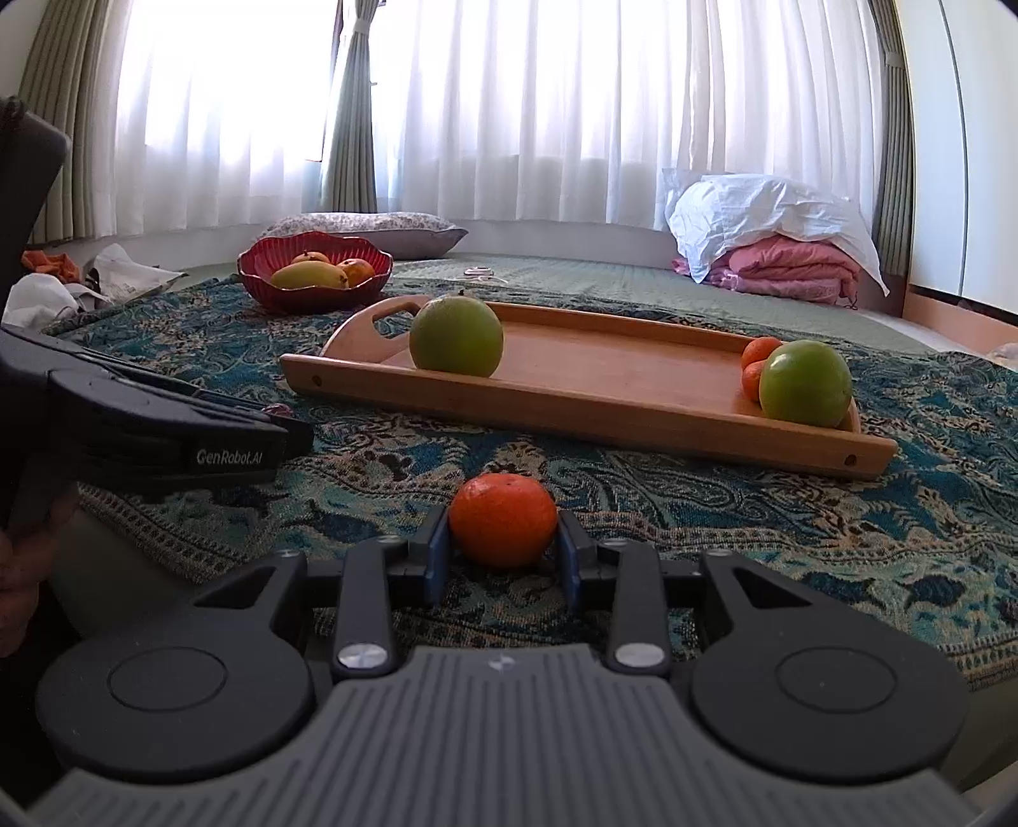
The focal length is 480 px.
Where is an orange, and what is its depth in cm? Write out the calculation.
Location: (503, 521)
Endpoints: (449, 520), (556, 520)
Size in pixels = 556 - 449 = 107 px
True size: about 3.0 cm
Distance = focal length * true size / size in pixels = 480 * 3.0 / 107 = 13.5 cm
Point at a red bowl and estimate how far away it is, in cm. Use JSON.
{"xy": [270, 254], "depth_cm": 61.1}
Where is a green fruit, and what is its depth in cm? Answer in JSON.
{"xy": [803, 380], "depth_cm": 22.0}
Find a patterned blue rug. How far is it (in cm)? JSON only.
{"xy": [896, 538], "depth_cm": 15.4}
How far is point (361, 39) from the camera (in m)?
1.44
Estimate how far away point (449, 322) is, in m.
0.27
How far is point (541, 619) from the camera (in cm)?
12.6
